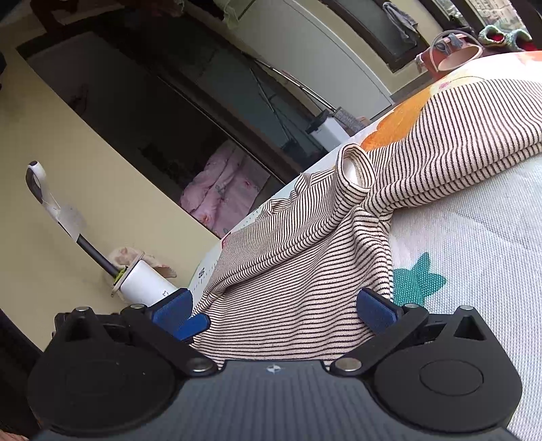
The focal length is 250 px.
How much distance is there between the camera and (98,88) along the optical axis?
4.157 feet

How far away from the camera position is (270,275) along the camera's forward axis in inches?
11.40

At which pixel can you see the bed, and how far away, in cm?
(474, 237), 10.9 cm

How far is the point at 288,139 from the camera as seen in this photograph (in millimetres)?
2095

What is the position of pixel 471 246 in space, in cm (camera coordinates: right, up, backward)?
(10.8, -0.9, -10.8)

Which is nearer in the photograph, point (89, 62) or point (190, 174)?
point (89, 62)

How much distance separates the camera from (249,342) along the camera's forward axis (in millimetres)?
230

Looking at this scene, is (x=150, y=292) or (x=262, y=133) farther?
(x=262, y=133)

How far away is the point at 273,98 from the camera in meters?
2.057

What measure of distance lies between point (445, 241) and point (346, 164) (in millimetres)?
124

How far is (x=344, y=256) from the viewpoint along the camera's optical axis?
0.201 metres

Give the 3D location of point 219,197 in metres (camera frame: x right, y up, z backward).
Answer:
(-0.410, 0.243, -1.870)

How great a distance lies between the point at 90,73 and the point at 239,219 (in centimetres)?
167.1

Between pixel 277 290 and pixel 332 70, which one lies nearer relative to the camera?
pixel 277 290

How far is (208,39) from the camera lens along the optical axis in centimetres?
177.0

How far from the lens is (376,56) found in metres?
1.576

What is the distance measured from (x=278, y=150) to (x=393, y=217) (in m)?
1.497

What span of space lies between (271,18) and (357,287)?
7.524 feet
